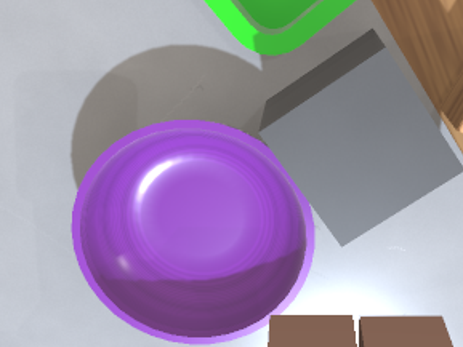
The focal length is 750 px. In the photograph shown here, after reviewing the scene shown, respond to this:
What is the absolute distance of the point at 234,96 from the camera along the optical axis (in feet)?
0.911

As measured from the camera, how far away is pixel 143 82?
279mm

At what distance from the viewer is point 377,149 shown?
23.1cm

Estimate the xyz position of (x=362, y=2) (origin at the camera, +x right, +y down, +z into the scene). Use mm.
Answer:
(46, -60, 263)

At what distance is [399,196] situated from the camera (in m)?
0.234

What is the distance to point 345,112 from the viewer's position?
0.228 meters

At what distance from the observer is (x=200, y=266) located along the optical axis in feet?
0.969

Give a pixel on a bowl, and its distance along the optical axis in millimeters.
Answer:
[193,232], 291 millimeters

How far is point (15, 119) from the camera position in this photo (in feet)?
0.946

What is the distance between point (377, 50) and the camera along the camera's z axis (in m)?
0.225

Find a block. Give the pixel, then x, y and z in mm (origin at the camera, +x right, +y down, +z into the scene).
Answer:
(358, 139), at (39, -10, 230)

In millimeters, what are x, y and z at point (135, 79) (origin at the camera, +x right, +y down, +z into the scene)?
(-35, -34, 279)
